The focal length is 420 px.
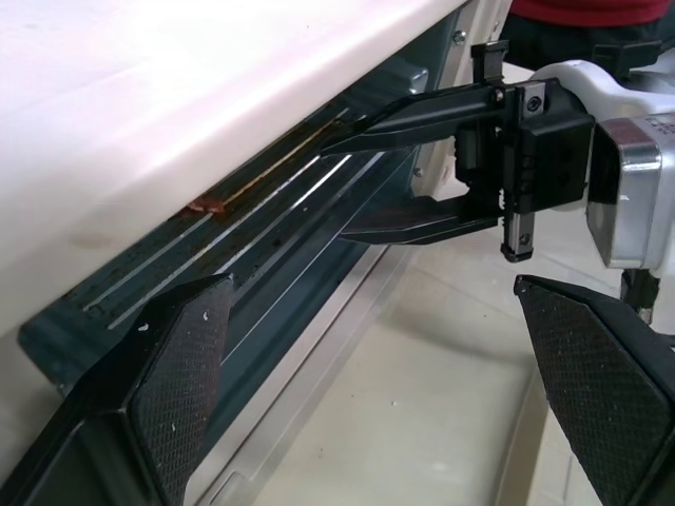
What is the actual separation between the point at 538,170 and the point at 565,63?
0.050 meters

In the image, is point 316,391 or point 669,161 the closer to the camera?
point 669,161

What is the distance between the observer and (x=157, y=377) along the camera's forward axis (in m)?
0.064

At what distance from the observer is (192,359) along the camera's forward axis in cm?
7.7

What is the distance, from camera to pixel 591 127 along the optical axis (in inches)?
5.69

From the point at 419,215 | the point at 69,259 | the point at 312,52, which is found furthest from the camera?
the point at 419,215

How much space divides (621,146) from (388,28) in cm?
7.4

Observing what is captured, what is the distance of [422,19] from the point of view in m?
0.135

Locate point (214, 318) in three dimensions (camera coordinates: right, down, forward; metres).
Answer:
(-0.026, 0.014, 0.090)

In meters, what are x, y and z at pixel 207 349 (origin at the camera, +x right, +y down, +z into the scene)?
(-0.027, 0.019, 0.085)

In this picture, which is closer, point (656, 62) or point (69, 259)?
point (69, 259)

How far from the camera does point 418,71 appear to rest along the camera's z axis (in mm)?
236

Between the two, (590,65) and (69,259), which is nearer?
(69,259)

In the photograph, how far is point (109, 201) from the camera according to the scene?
63 millimetres

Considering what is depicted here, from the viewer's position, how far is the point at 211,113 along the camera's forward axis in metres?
0.077

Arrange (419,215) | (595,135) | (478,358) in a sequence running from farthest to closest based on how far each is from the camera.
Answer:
(478,358) > (419,215) > (595,135)

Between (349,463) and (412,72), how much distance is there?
215 millimetres

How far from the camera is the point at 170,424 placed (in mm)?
67

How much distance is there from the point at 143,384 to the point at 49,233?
0.99 inches

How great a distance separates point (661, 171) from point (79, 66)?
14.3cm

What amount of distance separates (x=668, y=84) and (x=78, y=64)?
7.94 inches

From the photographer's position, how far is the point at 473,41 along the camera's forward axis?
0.738ft

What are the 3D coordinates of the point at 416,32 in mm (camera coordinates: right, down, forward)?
(26, -73, 134)
